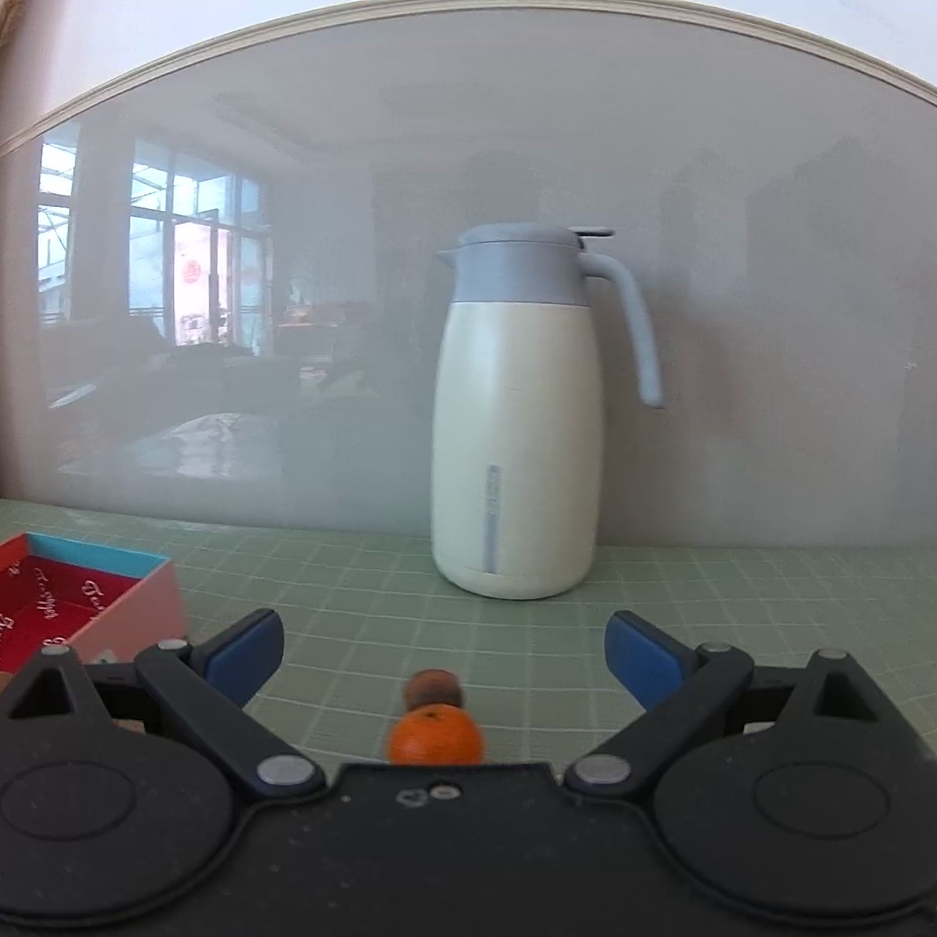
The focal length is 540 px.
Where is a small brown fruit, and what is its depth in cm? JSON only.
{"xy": [428, 687], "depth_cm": 25.0}
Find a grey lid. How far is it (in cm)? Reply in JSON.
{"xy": [532, 232], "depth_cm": 32.1}
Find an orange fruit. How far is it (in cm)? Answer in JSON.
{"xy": [436, 733], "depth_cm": 21.0}
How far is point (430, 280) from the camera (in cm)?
45.2
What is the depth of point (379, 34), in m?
0.382
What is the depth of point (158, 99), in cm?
42.8
